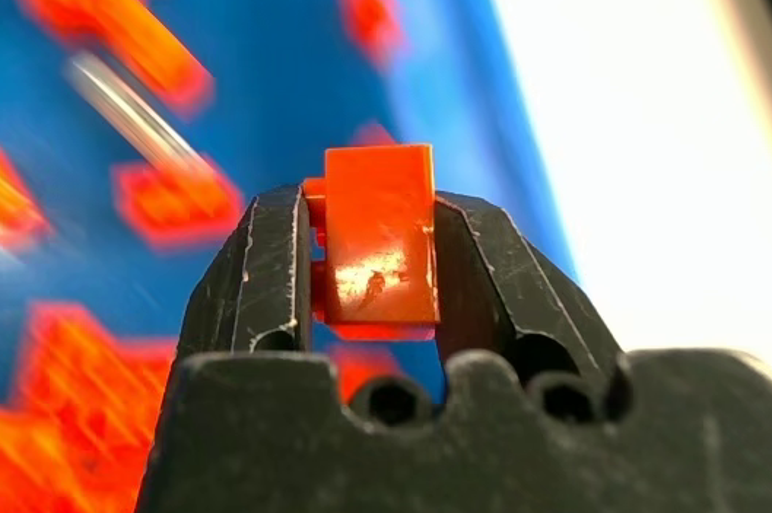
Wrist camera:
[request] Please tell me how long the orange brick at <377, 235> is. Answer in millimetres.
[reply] around 33 millimetres
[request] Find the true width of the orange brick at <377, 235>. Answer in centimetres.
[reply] Somewhere near 1.9 centimetres.
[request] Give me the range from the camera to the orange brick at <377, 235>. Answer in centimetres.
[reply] Maybe 10.4 centimetres.
